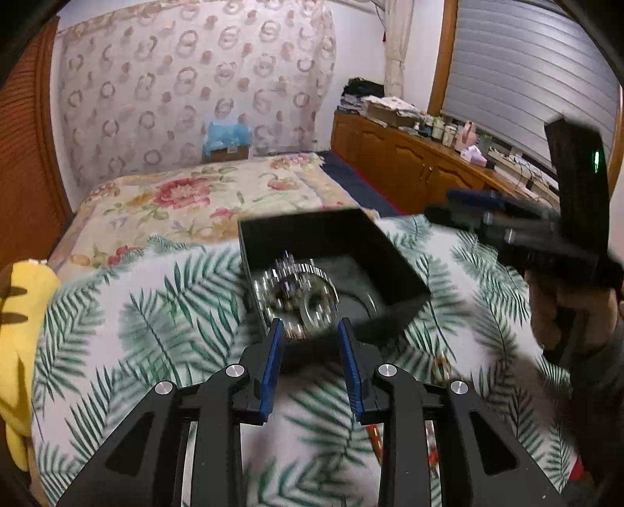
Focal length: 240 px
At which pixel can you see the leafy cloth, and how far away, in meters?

(156,332), 0.175 metres

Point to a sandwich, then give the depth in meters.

I don't see a sandwich.

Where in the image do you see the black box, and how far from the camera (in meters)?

(406,289), 0.197 metres

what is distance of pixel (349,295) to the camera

Its depth is about 0.233 metres.

